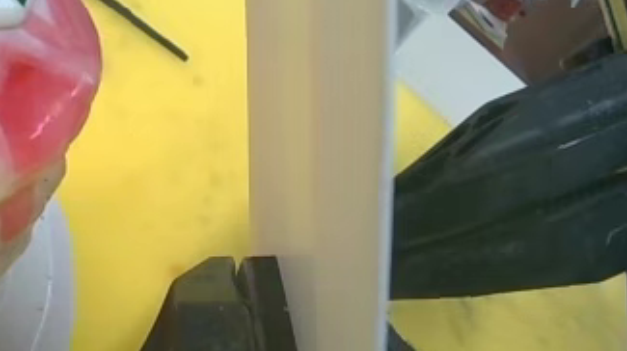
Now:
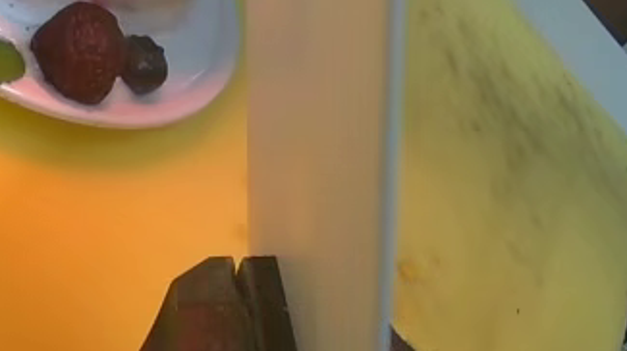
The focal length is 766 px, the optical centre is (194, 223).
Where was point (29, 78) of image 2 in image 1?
out of view
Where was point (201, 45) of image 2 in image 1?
[16, 338]
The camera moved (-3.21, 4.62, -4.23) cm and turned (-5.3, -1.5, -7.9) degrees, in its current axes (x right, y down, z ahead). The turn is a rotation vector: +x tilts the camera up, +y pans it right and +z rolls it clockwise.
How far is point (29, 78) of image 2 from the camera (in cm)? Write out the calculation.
Match in image 1: out of view, so can't triangulate
Depth ≈ 14.3 cm
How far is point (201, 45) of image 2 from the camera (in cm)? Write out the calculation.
Match in image 1: (16, 338)
Lens distortion: small
Corrected for the turn = (16, 338) rotated by (5.3, 1.5, 7.9) degrees = (29, 242)
Disparity in y = 242 − 45 = 197 px
Pixels from centre = 242 − 223 = 19 px
Depth = (focal length × move down − pixels from centre × move ahead) ÷ disparity = (766 × 4.62 − 19 × (-4.23)) ÷ 197 = (3538.92 − (-80.37)) ÷ 197 = 3619.29 ÷ 197 = 18.4 cm
